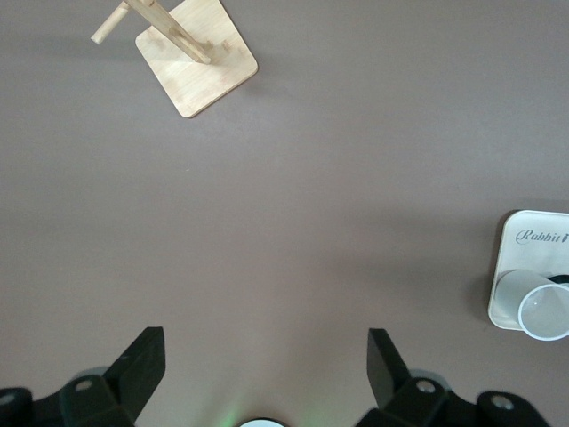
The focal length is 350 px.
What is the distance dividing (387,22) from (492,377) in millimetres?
676

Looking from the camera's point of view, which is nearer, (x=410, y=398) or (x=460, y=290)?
(x=410, y=398)

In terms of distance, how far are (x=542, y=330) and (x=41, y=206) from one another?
0.923 meters

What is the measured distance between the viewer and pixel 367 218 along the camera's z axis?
2.044 ft

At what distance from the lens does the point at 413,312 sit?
64.5 cm

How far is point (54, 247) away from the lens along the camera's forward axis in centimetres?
67.4

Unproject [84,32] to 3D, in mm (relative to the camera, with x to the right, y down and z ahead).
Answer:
(-361, -328, 605)

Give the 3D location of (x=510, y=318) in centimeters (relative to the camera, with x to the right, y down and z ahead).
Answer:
(40.7, 18.3, 62.1)

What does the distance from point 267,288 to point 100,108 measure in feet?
1.485

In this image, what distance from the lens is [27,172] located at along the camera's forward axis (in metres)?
0.653

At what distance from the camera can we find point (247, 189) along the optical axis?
630 mm

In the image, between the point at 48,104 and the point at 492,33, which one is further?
the point at 48,104

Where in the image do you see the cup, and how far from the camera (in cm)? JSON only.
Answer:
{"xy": [542, 311], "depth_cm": 58.4}

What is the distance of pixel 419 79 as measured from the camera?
0.580m

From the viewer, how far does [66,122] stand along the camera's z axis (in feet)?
2.077

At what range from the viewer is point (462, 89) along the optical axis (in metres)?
0.577

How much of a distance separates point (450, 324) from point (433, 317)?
0.035 m
